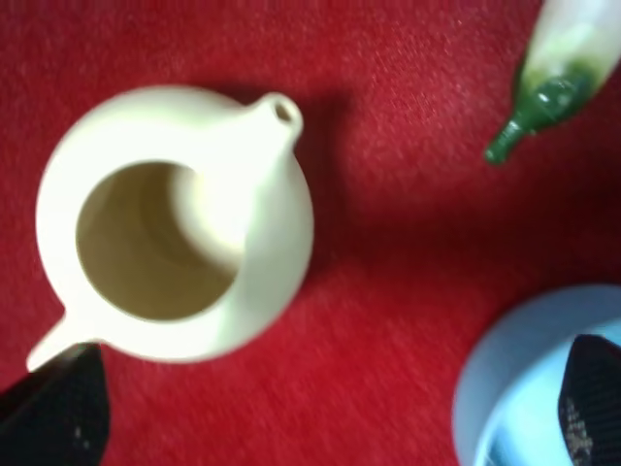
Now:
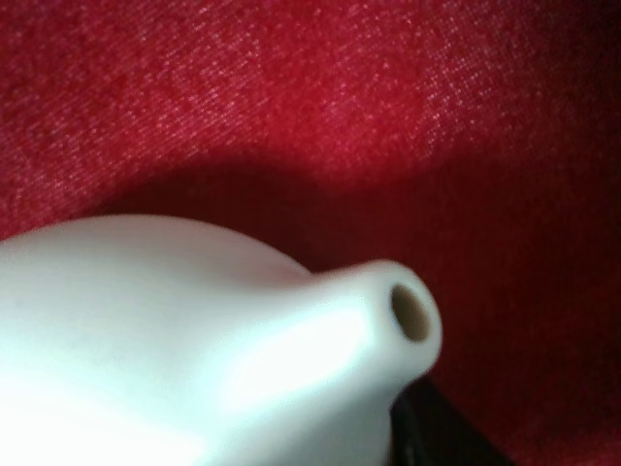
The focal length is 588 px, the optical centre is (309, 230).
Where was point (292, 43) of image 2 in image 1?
[300, 36]
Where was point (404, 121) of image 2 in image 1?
[356, 80]
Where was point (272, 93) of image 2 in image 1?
[288, 62]
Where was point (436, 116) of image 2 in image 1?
[373, 78]
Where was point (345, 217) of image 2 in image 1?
[324, 131]
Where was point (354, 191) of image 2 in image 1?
[329, 117]
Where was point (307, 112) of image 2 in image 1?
[306, 72]
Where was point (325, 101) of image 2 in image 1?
[316, 67]
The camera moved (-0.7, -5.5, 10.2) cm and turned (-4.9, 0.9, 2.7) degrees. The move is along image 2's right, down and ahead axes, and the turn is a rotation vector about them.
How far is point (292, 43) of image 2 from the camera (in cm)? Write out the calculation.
Same point in image 1: (300, 36)
Lens distortion: small
With the camera's turn undone = (300, 36) rotated by (4.9, -0.9, -2.7) degrees = (280, -21)
Parallax in y = -21 - 43 = -64 px
Pixels from centre = -21 - 230 = -251 px
Depth = (focal length * move down - pixels from centre * move ahead) / parallax = (588 * (-5.5) - (-251) * 10.2) / (-64) = (-3234 - (-2560.2)) / (-64) = -673.8 / (-64) = 10.5 cm
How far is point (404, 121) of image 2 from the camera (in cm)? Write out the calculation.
Same point in image 1: (356, 80)
Lens distortion: small
With the camera's turn undone = (356, 80) rotated by (4.9, -0.9, -2.7) degrees = (339, 23)
Parallax in y = 23 - 121 = -98 px
Pixels from centre = 23 - 230 = -207 px
Depth = (focal length * move down - pixels from centre * move ahead) / parallax = (588 * (-5.5) - (-207) * 10.2) / (-98) = (-3234 - (-2111.4)) / (-98) = -1122.6 / (-98) = 11.5 cm
